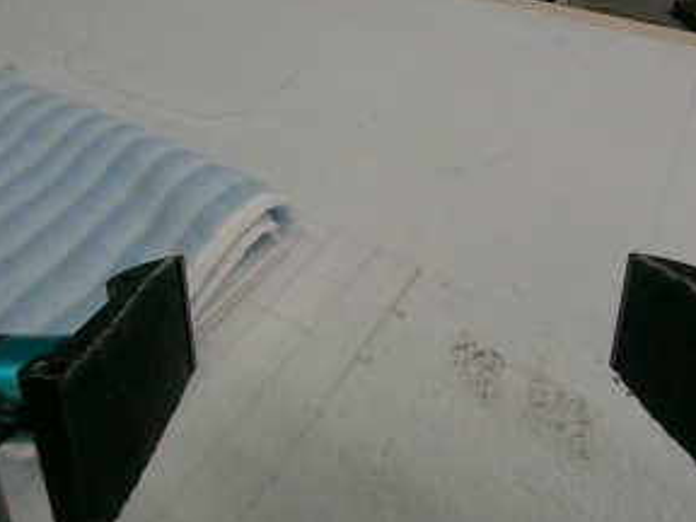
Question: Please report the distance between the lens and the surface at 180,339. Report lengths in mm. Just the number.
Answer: 99

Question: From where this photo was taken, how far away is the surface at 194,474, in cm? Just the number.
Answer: 15.1

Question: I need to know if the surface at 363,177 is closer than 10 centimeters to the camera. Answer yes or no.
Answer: No.

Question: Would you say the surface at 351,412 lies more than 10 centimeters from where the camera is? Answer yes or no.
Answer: Yes.

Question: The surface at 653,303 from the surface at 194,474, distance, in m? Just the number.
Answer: 0.127

